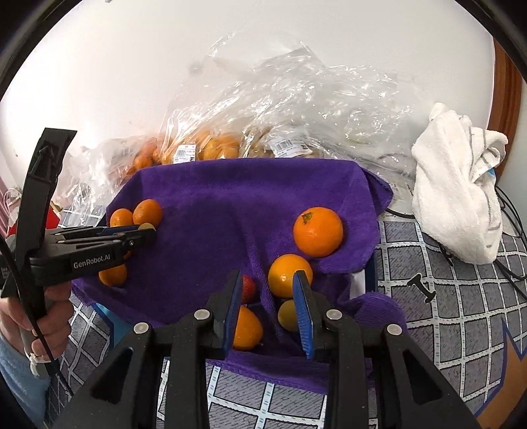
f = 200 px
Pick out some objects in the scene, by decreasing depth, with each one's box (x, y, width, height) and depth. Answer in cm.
orange fruit: [139, 138, 18, 19]; 35.6 cm
orange fruit: [133, 153, 20, 18]; 34.1 cm
clear plastic bag: [159, 36, 259, 152]; 26.7 cm
purple towel: [74, 158, 318, 233]; 22.6 cm
orange fruit: [133, 199, 30, 28]; 21.7 cm
orange fruit: [293, 207, 51, 50]; 15.5 cm
red fruit: [241, 275, 16, 29]; 15.0 cm
orange fruit: [268, 254, 45, 45]; 14.3 cm
yellow-green fruit: [278, 300, 21, 32]; 12.7 cm
orange fruit: [233, 306, 30, 45]; 11.8 cm

